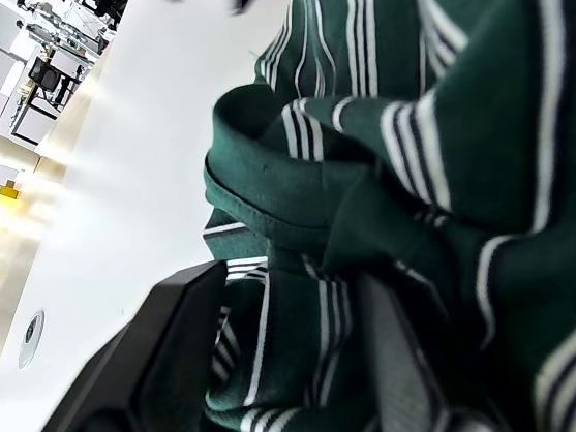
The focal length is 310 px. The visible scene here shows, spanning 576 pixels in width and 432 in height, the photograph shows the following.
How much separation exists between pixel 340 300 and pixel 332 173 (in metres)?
0.04

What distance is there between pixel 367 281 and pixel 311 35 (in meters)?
0.11

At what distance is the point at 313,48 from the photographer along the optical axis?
0.433 ft

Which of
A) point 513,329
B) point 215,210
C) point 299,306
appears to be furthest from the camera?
point 215,210

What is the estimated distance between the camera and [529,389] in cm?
5.6

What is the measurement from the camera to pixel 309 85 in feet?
0.44

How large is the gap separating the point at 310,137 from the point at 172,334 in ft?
0.23

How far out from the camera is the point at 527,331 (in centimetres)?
5.9

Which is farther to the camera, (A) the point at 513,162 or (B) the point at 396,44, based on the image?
(B) the point at 396,44

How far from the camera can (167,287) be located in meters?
0.07

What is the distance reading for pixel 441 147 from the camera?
0.07 meters

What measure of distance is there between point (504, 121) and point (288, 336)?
0.07m

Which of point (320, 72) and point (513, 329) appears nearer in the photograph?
point (513, 329)

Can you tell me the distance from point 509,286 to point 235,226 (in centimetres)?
8.2

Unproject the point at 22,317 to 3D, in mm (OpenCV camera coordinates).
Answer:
(-285, 109, 321)

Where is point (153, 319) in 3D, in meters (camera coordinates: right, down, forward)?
(-0.028, 0.022, 0.064)

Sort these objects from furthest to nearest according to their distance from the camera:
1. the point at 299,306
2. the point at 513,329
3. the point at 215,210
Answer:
the point at 215,210
the point at 299,306
the point at 513,329

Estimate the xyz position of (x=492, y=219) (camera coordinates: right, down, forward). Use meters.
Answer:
(0.043, 0.001, 0.067)

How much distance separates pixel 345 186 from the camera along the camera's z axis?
0.271 ft

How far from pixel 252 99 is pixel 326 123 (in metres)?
0.04

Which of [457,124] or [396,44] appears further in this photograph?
[396,44]

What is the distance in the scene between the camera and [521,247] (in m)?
0.06

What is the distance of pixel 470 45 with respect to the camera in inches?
2.58
